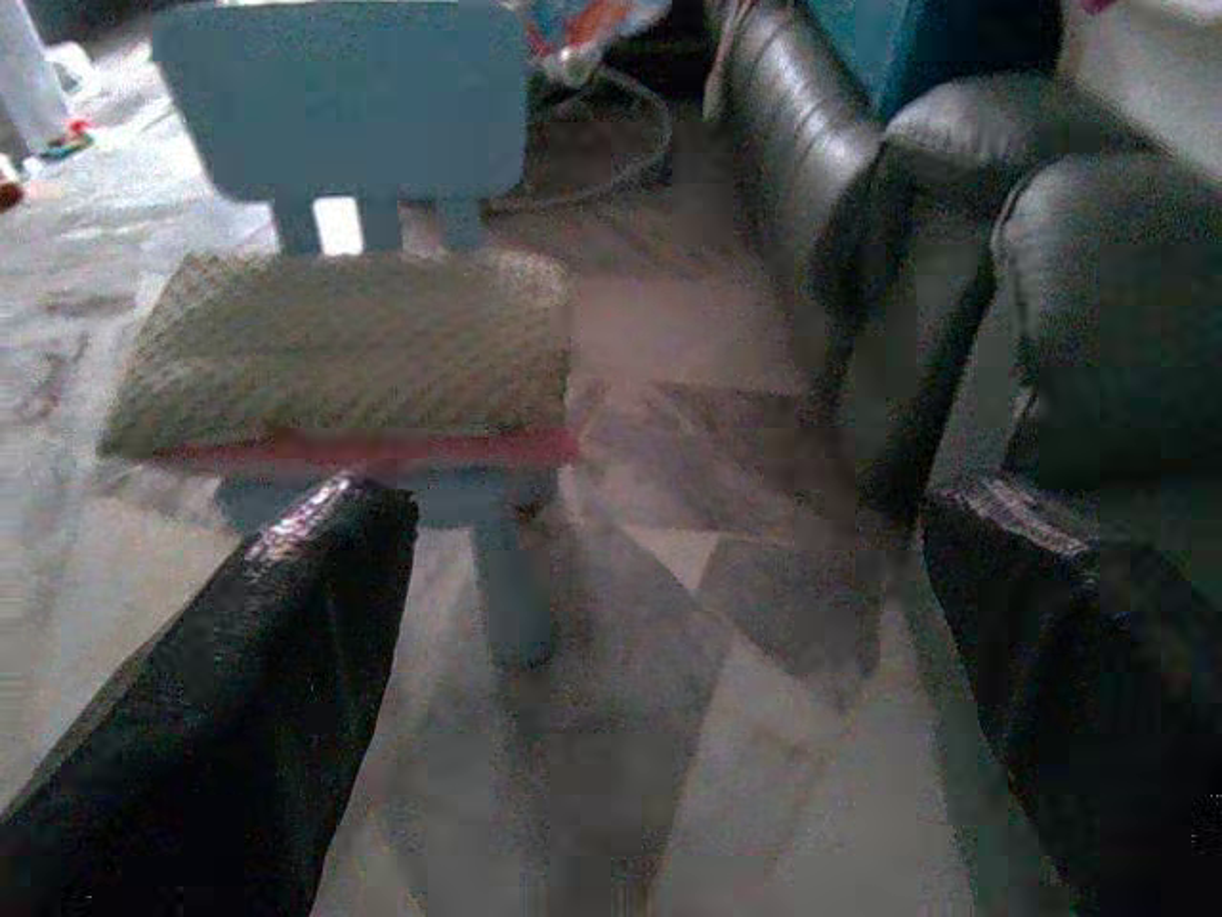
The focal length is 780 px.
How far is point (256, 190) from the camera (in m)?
0.817
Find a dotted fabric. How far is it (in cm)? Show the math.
Location: (384, 344)
Endpoints: (129, 359), (568, 336)
Apparent span = sqrt((568 - 129)^2 + (359 - 336)^2) = 440 px
Actual span ≈ 41.5 cm
Depth = focal length * actual span / apparent span = 780 * 41.5 / 440 = 73.6 cm
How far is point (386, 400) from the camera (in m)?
0.683
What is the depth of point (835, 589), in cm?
101.2
